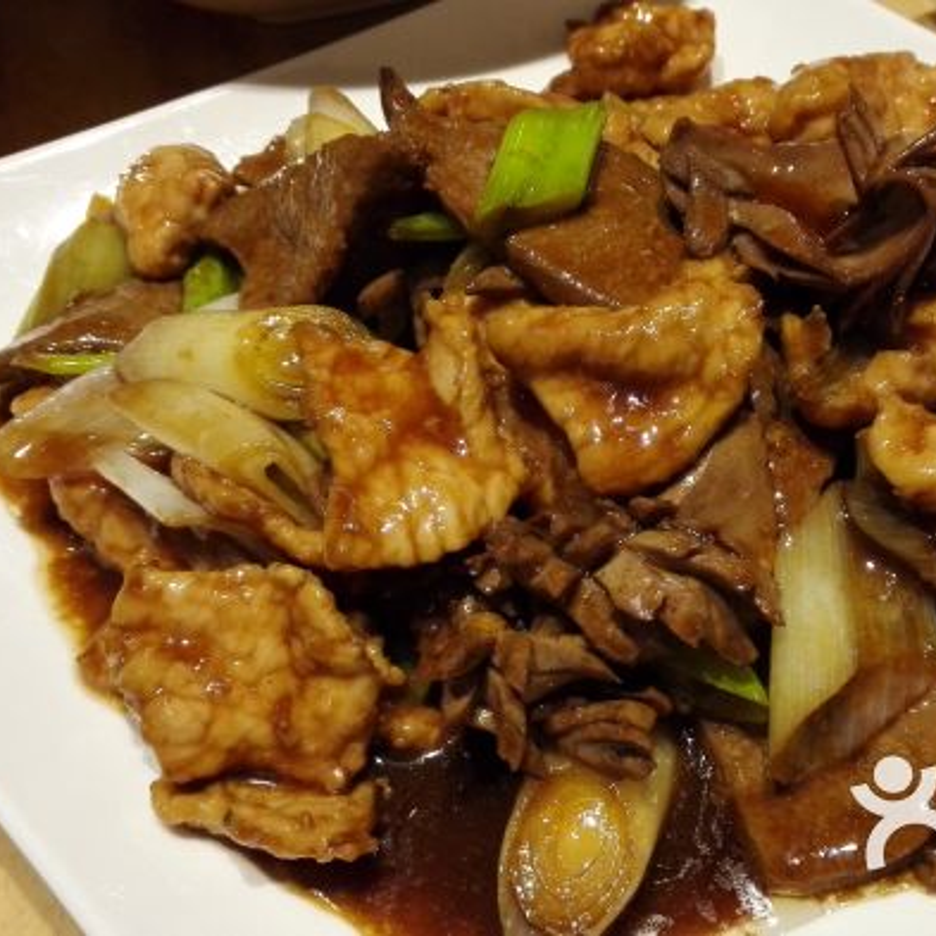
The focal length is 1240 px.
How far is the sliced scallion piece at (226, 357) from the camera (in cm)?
27.0
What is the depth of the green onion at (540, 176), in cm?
29.7
